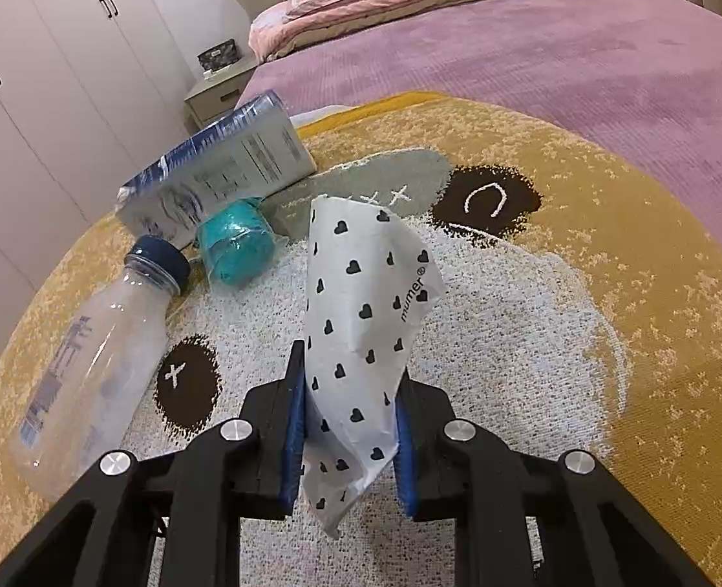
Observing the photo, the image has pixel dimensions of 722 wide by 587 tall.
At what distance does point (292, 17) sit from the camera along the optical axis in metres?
1.21

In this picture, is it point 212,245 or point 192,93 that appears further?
point 192,93

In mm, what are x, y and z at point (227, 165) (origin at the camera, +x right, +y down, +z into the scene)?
(-84, -79, 230)

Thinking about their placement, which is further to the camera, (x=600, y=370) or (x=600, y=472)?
(x=600, y=370)

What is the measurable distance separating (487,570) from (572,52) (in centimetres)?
96.0

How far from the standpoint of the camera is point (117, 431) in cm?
17.6

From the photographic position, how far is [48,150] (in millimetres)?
974

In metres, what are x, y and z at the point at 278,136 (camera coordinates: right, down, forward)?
(-0.051, -0.096, 0.228)

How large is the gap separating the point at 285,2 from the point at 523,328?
5.651 feet

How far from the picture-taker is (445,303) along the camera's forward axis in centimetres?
16.6

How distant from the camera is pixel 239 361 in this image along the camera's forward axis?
185 millimetres

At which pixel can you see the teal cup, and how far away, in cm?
(236, 247), 20.6 cm

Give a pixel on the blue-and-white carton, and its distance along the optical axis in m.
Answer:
[220, 170], 0.231 m

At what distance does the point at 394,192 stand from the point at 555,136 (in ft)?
0.34

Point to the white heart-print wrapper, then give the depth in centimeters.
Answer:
(359, 331), 9.0 centimeters

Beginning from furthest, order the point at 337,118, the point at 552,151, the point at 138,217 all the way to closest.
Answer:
the point at 337,118
the point at 138,217
the point at 552,151

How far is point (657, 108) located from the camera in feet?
1.55

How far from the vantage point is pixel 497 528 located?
2.21 inches

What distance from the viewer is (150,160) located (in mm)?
1562

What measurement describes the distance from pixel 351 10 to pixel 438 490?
1.50 metres
